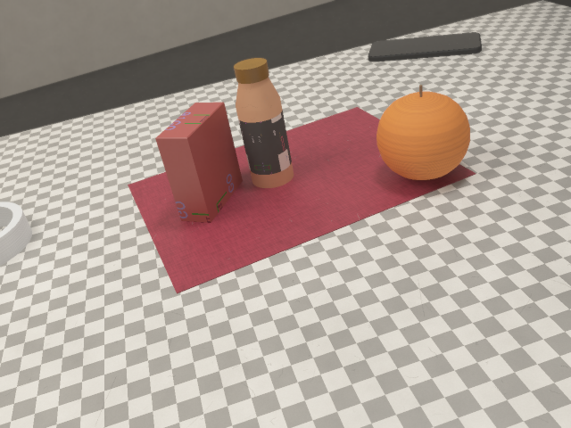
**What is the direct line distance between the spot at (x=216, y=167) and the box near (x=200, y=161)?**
0.029 m.

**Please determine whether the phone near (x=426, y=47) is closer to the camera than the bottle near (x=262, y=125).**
No.

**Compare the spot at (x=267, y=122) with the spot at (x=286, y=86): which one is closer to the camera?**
The spot at (x=267, y=122).

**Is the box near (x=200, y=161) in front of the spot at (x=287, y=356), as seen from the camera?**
No.

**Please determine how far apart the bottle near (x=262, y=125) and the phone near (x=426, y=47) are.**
0.391 m.

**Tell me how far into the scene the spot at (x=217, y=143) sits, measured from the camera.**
0.516 m.

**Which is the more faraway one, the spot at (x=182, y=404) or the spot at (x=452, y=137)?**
The spot at (x=452, y=137).

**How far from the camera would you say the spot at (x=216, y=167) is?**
0.517 m.

